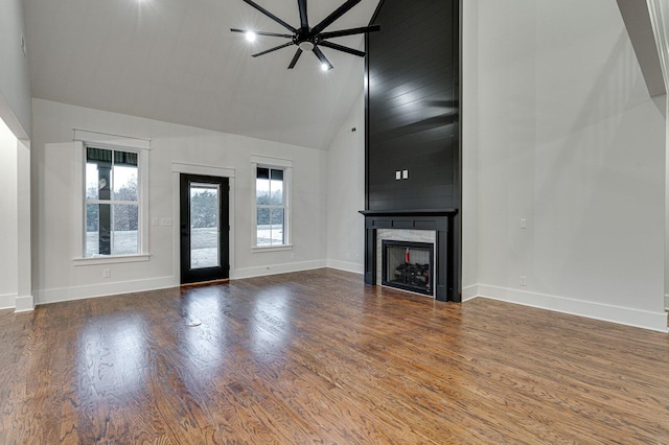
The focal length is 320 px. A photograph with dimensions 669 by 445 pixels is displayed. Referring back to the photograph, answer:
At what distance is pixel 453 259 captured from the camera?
15.3 ft

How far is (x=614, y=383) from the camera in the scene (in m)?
2.40

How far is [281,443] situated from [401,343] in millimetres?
1703

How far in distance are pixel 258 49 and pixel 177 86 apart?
4.85 ft

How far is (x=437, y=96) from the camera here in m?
4.77

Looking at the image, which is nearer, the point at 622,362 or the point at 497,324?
the point at 622,362

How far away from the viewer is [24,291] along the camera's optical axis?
4.32m

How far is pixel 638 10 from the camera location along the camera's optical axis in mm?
1980

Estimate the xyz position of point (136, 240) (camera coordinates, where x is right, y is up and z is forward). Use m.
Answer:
(-3.42, -0.32, 5.57)

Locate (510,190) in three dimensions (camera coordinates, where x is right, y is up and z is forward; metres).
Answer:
(2.51, 0.46, 4.61)

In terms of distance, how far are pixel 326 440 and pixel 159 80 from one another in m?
5.57

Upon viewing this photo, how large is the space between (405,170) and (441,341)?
287cm

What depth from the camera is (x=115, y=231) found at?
539cm

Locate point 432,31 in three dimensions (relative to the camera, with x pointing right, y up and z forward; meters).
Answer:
(1.47, 2.86, 4.85)

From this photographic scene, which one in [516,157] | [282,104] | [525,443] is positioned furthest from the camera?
[282,104]

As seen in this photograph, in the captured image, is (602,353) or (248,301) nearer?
(602,353)

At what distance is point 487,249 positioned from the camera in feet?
16.1

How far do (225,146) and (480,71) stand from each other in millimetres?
4743

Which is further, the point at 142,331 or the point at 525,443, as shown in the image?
the point at 142,331

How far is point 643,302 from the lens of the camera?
11.7ft

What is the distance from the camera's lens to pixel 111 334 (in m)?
3.45

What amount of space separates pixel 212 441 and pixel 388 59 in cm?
571

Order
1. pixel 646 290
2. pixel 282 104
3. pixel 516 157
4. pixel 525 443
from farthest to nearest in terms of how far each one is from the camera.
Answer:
pixel 282 104 > pixel 516 157 > pixel 646 290 > pixel 525 443
